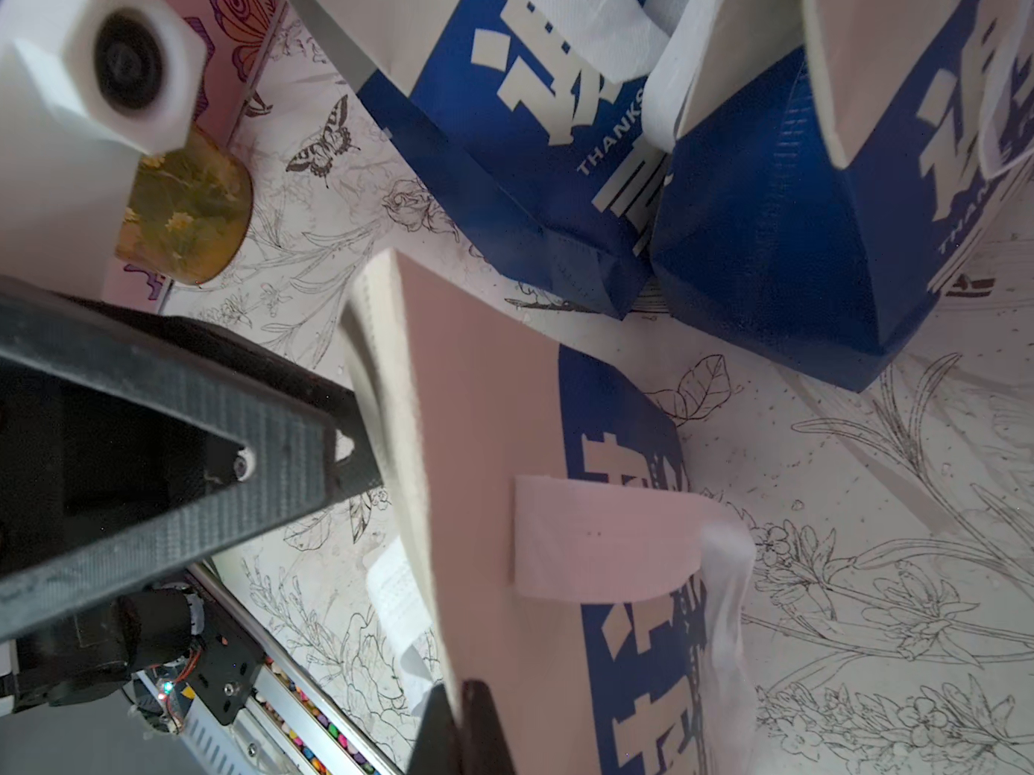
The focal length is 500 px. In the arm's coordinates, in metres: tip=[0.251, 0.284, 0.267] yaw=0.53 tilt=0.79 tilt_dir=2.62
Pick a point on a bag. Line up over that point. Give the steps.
Bag: pixel (660, 680)
Going straight down, the gripper lands at: (638, 593)
Offset right in the picture ≈ 0.027 m
Offset up in the picture ≈ -0.009 m
Picture right, in the arm's axes = (cos(yaw), sin(yaw)) = (cos(0.53), sin(0.53)) = (0.863, 0.506)
Picture up, in the arm's axes = (-sin(yaw), cos(yaw)) = (-0.506, 0.863)
Move = offset right · picture right + offset up · picture up = 0.027 · (0.863, 0.506) + (-0.009) · (-0.506, 0.863) = (0.028, 0.006) m
Goal = tip + move = (0.251, 0.284) + (0.028, 0.006) = (0.279, 0.290) m
Distance to move = √(0.028² + 0.006²) = 0.029 m
Already lined up (within 0.02 m)? 0.029 ≥ 0.02, so no
